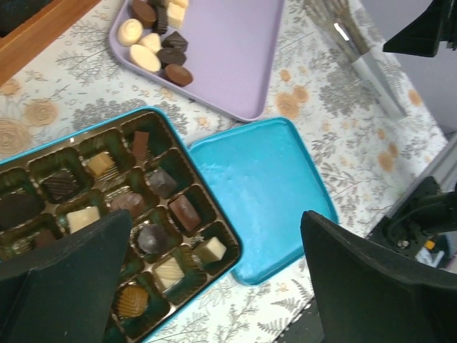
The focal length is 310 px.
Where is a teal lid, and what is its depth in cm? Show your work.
Position in the image: (253, 161)
Endpoints: (242, 126), (291, 261)
Size in pixels = √((291 - 242)² + (261 - 126)²) = 144 px
Real size ≈ 19.0 cm
Depth = focal length · real size / size in pixels = 310 · 19.0 / 144 = 40.9 cm
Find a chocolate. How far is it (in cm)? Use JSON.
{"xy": [19, 206], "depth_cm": 25.3}
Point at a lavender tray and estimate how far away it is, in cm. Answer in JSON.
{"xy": [230, 28], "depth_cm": 46.2}
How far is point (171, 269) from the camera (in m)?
0.31
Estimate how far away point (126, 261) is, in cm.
28.0
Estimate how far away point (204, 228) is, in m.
0.31
